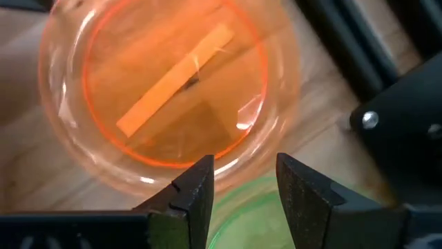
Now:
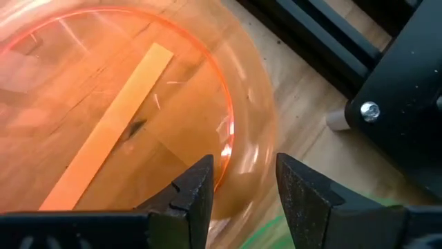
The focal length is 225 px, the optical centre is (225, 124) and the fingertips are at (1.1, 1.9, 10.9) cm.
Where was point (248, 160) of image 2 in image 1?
[265, 131]
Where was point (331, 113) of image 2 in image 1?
[344, 114]
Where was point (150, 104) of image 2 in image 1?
[206, 69]
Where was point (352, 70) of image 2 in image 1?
[368, 85]
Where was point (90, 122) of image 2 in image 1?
[160, 71]
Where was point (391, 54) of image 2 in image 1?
[407, 81]
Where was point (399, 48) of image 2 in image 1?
[416, 77]
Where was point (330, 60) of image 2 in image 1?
[354, 71]
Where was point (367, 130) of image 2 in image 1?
[363, 134]
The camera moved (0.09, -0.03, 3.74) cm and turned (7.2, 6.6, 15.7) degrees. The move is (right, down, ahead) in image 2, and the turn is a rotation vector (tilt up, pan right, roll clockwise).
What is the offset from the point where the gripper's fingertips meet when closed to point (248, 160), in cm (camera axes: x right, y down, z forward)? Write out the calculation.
Same point in image 1: (265, 131)
Lens distortion: small
With the camera's turn undone = (265, 131) rotated by (-7.2, -6.6, -15.7) degrees = (243, 151)
Parallax in y = 151 - 160 = -9 px, too small to triangulate
Depth ≈ 12.2 cm
Right of the camera = (x - centre x) × depth / focal length = (248 - 225) × 12.2 / 225 = 1.2 cm
Down from the camera = (y - centre y) × depth / focal length = (160 - 124) × 12.2 / 225 = 2.0 cm
From the fingertips = (right, down, depth) - fingertips = (1.2, 2.0, 12.2) - (1.1, 1.9, 10.9) = (0.1, 0.1, 1.3) cm
Would closing now pinch that exact spot? maybe
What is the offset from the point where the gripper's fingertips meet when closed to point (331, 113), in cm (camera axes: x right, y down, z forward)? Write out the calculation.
Same point in image 1: (344, 114)
Lens distortion: small
With the camera's turn undone = (344, 114) rotated by (-7.2, -6.6, -15.7) degrees = (309, 115)
Parallax in x = 309 - 331 = -22 px
Pixels from centre = 309 - 225 = 84 px
Depth = (focal length × move right - pixels from centre × move ahead) / parallax = (225 × 0.09 - 84 × 3.74) / (-22) = (20.25 - 314.16) / (-22) = -293.91 / (-22) = 13.4 cm
Right of the camera = (x - centre x) × depth / focal length = (331 - 225) × 13.4 / 225 = 6.3 cm
Down from the camera = (y - centre y) × depth / focal length = (113 - 124) × 13.4 / 225 = -0.7 cm
From the fingertips = (right, down, depth) - fingertips = (6.3, -0.7, 13.4) - (1.1, 1.9, 10.9) = (5.2, -2.6, 2.5) cm
Would closing now pinch that exact spot? no
